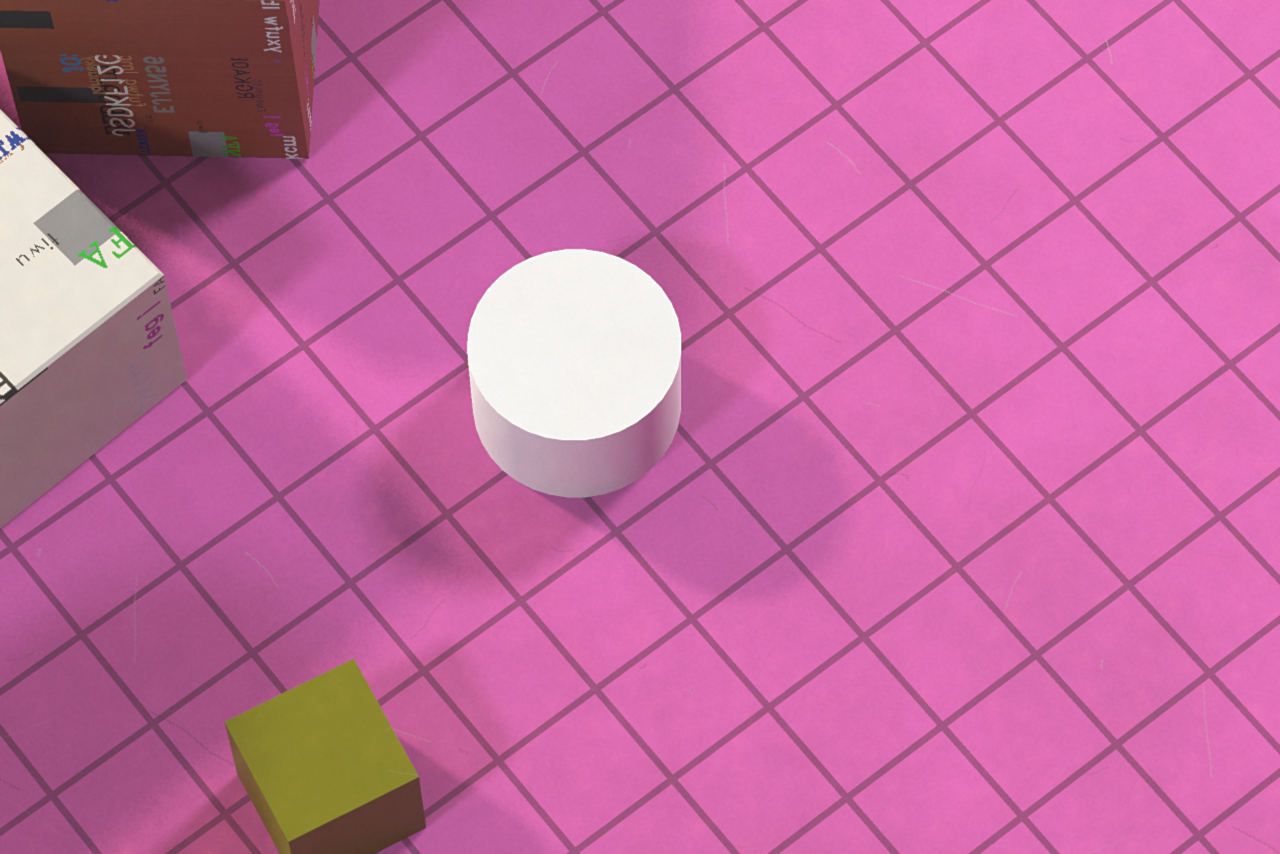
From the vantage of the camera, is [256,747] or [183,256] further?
[183,256]

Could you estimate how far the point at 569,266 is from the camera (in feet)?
3.21

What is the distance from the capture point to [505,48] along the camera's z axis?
3.396 ft

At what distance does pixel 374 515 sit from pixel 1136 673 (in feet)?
0.56

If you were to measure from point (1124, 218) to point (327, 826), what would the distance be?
0.774 ft

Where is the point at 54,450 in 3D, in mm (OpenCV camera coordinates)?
(-127, 5, 974)

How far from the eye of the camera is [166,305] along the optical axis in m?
0.96

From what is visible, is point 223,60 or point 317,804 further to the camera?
point 223,60

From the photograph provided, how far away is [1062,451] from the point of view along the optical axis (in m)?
0.99

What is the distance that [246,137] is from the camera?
101.4cm

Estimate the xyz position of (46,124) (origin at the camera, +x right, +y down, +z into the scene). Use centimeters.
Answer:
(-13.4, -6.8, 101.1)

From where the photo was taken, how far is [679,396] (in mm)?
984

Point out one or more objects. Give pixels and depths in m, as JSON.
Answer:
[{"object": "cube", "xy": [327, 768], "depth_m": 0.926}]

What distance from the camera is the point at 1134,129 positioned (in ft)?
3.36

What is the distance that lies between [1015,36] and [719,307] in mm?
98

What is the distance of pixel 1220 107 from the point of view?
1027 millimetres

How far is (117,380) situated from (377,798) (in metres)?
0.12
